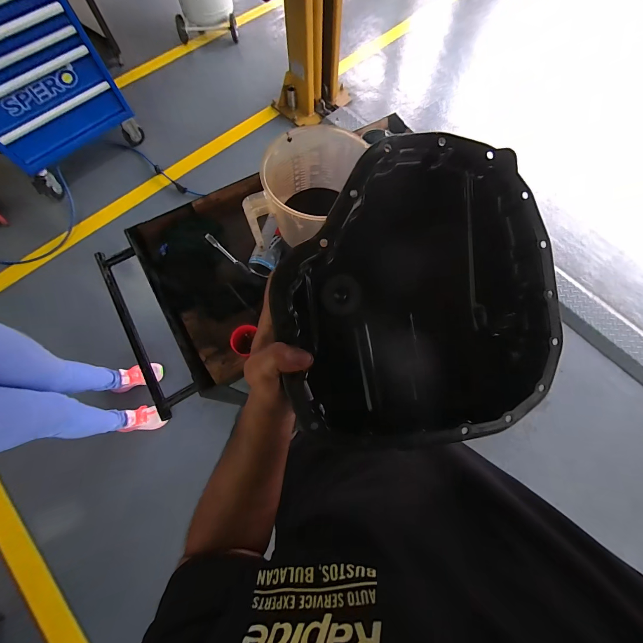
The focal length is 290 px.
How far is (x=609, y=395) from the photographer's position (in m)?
1.416

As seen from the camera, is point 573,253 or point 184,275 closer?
point 184,275

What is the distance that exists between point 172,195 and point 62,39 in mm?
746

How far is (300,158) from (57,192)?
6.306ft

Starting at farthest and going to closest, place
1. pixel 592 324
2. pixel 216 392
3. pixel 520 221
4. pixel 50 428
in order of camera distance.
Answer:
1. pixel 592 324
2. pixel 50 428
3. pixel 216 392
4. pixel 520 221

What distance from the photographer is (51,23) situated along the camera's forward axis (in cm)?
124.6

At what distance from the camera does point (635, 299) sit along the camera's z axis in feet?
5.278

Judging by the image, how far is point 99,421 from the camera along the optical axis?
3.588ft

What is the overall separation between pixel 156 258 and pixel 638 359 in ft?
7.351

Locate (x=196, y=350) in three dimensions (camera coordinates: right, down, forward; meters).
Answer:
(-0.270, 0.062, 0.622)

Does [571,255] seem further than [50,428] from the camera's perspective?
Yes

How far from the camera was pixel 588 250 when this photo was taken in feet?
5.632

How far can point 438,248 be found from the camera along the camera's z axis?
313 mm

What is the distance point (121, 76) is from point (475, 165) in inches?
106.00

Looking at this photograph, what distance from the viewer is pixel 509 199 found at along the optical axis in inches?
11.69

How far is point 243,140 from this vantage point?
2.030m

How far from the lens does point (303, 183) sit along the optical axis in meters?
0.606

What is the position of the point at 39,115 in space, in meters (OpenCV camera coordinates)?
(-1.362, -0.996, 1.398)

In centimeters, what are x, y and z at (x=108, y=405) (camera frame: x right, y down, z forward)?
(-99.4, 39.1, 134.1)

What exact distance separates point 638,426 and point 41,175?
3.257 meters

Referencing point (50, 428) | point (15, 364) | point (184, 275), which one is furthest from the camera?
point (50, 428)

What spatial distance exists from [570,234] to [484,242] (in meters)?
1.989
